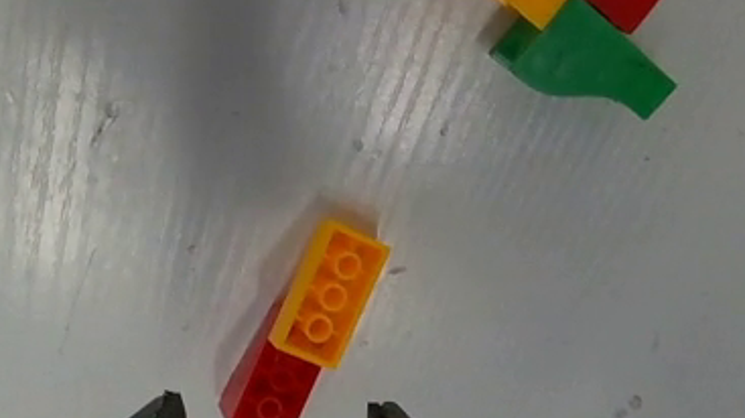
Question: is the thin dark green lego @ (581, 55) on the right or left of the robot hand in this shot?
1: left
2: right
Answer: 2: right

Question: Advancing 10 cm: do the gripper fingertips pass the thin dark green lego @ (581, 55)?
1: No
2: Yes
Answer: 2: Yes

